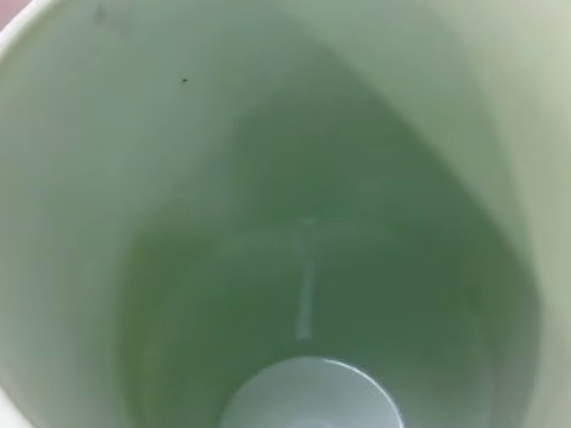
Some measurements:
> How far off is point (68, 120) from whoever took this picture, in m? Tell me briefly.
Along the camera's viewing axis, point (68, 120) is 0.103 m out.
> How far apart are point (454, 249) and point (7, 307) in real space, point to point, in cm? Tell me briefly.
From point (454, 249) to point (7, 307) it is 9.8 cm.
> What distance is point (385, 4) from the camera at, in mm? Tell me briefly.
The distance from the camera to point (385, 4) is 111 mm.
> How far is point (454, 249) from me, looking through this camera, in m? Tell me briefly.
Seen from the camera, point (454, 249) lies at a depth of 0.141 m.
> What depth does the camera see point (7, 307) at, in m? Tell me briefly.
The distance between the lens and point (7, 307) is 0.085 m.
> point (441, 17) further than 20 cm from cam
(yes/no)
no
